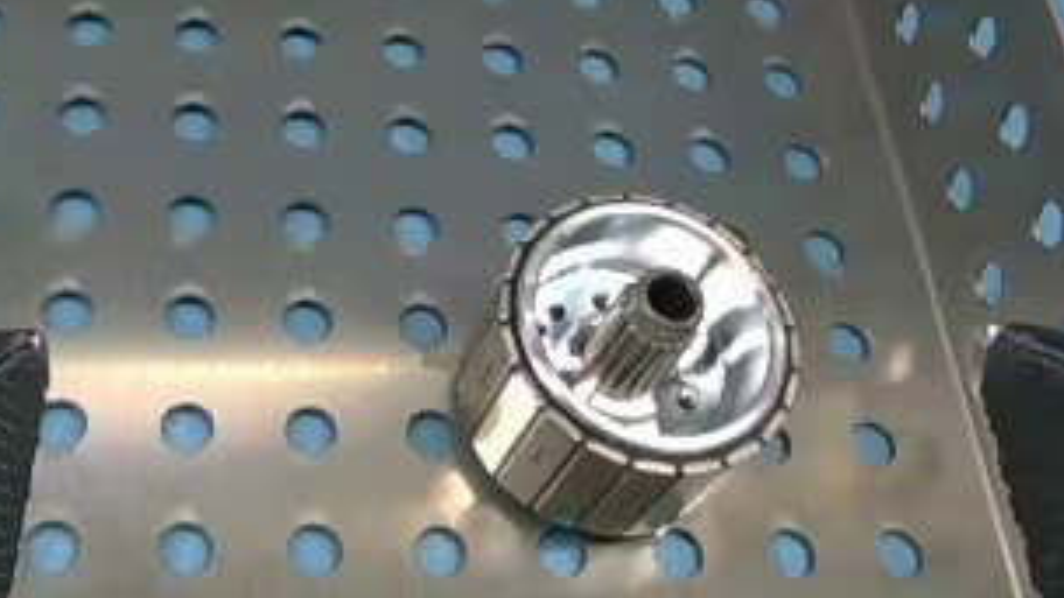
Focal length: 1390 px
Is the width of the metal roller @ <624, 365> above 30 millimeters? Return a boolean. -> True
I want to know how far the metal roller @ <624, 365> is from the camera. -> About 18.1 centimeters.
